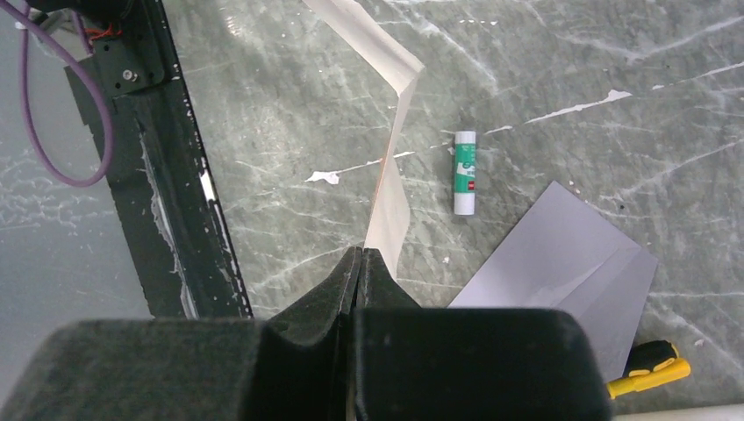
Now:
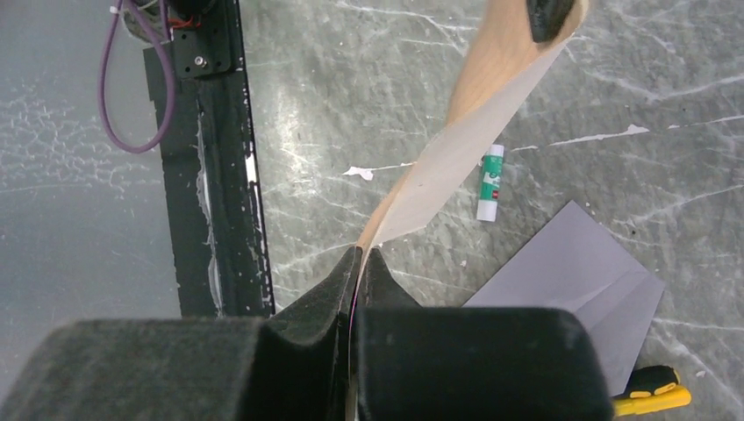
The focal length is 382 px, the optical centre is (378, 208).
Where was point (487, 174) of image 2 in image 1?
[460, 165]
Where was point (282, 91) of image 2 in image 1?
[226, 97]
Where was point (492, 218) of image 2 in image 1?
[471, 211]
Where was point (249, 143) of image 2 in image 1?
[201, 159]
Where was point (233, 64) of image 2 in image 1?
[168, 73]
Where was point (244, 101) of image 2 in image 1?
[187, 113]
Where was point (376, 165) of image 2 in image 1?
[341, 167]
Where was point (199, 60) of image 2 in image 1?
[128, 74]
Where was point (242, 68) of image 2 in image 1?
[179, 76]
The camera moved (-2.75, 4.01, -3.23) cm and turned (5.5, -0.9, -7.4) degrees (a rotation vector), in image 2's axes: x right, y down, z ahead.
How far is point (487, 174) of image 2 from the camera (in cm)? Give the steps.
Match in image 1: (460, 165)
Lens distortion: small
Corrected for the turn = (460, 165) rotated by (-5.5, 0.9, 7.4) degrees = (468, 213)
Shift in y = 213 - 174 = 39 px
Pixels from centre = 213 - 208 = 5 px
Depth = (focal length * move down - pixels from centre * move ahead) / shift = (382 * 4.01 - 5 * (-3.23)) / 39 = (1531.82 - (-16.15)) / 39 = 1547.97 / 39 = 39.7 cm
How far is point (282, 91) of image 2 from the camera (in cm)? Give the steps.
Match in image 1: (226, 97)
Lens distortion: small
Corrected for the turn = (226, 97) rotated by (-5.5, 0.9, 7.4) degrees = (249, 119)
Shift in x = 249 - 282 = -33 px
Pixels from centre = 249 - 378 = -129 px
Depth = (focal length * move right - pixels from centre * move ahead) / shift = (382 * (-2.75) - (-129) * (-3.23)) / (-33) = (-1050.5 - 416.67) / (-33) = -1467.17 / (-33) = 44.5 cm
